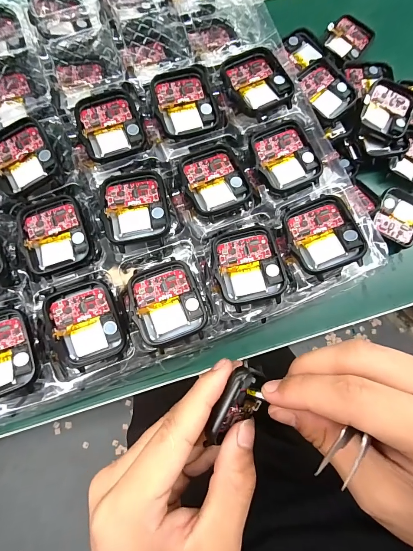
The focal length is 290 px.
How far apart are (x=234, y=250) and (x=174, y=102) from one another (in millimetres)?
104

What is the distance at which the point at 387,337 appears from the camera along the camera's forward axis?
0.95 m

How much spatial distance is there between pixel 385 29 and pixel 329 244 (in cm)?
24.8

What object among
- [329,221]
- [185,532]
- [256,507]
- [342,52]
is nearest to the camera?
[185,532]

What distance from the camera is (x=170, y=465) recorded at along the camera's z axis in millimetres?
133

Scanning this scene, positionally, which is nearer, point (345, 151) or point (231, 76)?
point (231, 76)

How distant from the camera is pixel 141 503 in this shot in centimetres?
12.5

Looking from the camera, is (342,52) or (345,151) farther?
(342,52)

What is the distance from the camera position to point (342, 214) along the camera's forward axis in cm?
17.3

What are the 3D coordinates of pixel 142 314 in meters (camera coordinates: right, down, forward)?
(-0.035, 0.021, 0.163)

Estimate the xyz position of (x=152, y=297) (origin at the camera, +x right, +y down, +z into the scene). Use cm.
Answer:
(-3.0, 1.2, 16.6)

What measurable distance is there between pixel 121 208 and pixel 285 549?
13.42 inches

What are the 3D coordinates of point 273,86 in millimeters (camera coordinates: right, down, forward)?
(43, -121, 189)

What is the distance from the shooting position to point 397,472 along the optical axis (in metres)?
0.13

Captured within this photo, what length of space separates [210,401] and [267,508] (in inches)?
9.22

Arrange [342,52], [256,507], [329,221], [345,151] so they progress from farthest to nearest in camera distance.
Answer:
[256,507]
[342,52]
[345,151]
[329,221]

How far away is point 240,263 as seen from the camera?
0.17 meters

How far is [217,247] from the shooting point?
6.87 inches

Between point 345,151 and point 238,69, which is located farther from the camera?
point 345,151

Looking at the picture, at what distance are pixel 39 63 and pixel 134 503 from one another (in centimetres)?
25.9

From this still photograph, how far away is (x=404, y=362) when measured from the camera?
130 mm

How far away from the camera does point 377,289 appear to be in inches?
9.06

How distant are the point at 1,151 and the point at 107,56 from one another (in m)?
0.10
